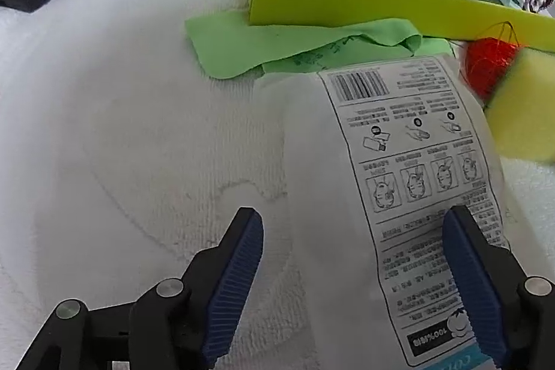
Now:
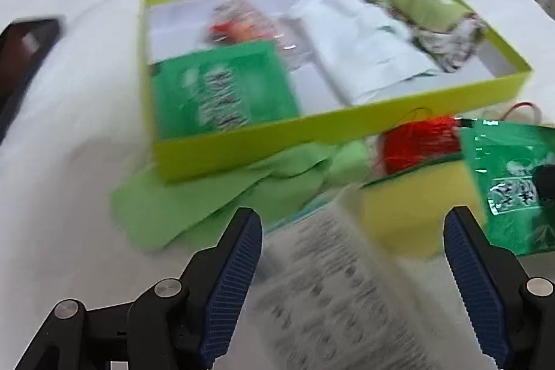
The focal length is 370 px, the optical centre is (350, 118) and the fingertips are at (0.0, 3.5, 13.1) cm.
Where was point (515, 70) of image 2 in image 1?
out of view
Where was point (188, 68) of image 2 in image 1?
out of view
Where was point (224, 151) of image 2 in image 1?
[323, 1]
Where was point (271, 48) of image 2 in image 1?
out of view
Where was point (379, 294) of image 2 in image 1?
[474, 148]
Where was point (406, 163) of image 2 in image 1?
[495, 64]
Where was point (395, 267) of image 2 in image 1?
[488, 136]
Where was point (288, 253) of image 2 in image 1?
[393, 79]
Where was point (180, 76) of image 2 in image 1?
out of view
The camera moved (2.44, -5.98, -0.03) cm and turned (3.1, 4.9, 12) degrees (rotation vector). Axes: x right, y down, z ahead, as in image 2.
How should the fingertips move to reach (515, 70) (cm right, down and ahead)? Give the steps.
Same point in image 1: out of view, so can't triangulate
Estimated depth ≈ 29.0 cm
Right of the camera ≈ 13.9 cm
Down from the camera ≈ -4.0 cm
From the fingertips = (right, down, depth) - fingertips = (13.9, -4.0, 29.0) - (0.0, 3.5, 13.1) = (13.9, -7.5, 15.9) cm
If I closed now, would that point be between the fingertips? no
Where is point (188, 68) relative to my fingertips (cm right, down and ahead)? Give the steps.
Same point in image 1: out of view, so can't triangulate
Estimated depth ≈ 20.6 cm
Right of the camera ≈ -9.7 cm
Down from the camera ≈ -3.0 cm
From the fingertips = (right, down, depth) - fingertips = (-9.7, -3.0, 20.6) - (0.0, 3.5, 13.1) = (-9.7, -6.5, 7.5) cm
If I closed now, would that point be between the fingertips? no
